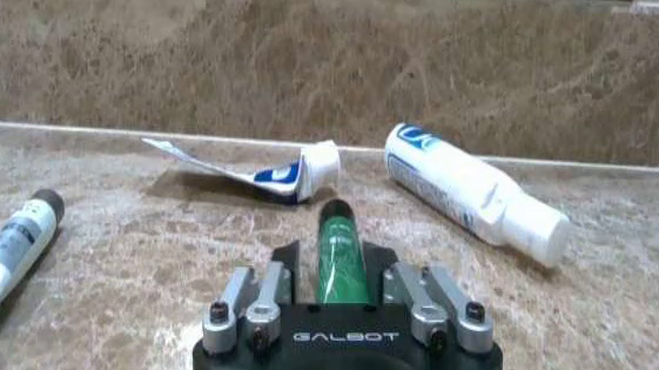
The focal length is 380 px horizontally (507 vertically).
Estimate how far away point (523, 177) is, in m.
0.356
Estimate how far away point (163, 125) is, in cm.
39.5
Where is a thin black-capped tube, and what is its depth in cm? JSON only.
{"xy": [0, 259], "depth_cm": 18.9}
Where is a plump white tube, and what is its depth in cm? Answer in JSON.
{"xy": [471, 193], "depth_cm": 25.5}
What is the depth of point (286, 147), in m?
0.386
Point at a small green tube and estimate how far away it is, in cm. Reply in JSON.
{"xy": [340, 261], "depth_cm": 19.9}
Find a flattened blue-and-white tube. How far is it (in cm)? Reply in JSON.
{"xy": [282, 177], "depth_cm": 29.8}
